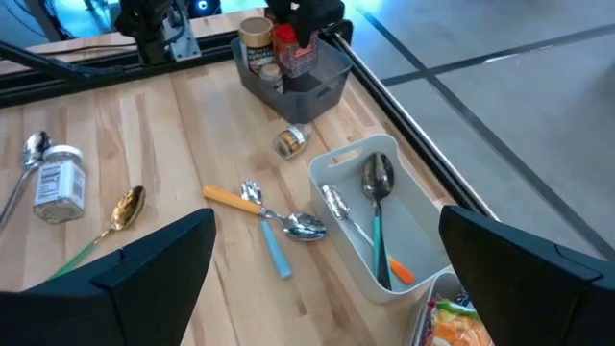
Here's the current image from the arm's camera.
Check: the blue handle located at (279, 258) lies to the left of the end effector?
(A) No
(B) Yes
-> (B)
Looking down the gripper's axis, how far ahead of the tips is the yellow handle located at (214, 193)?
(A) 3.8 inches
(B) 12.5 inches
(C) 5.7 inches
(D) 8.4 inches
-> (B)
Moving forward 7 inches along where it's aimed, does the hand stay short of the light grey utensil bin located at (410, 214)?
(A) No
(B) Yes
-> (B)
how much do we shift the wrist sideways to center the fingers on the yellow handle located at (214, 193)
(A) 5.7 inches left
(B) 5.7 inches right
-> (A)
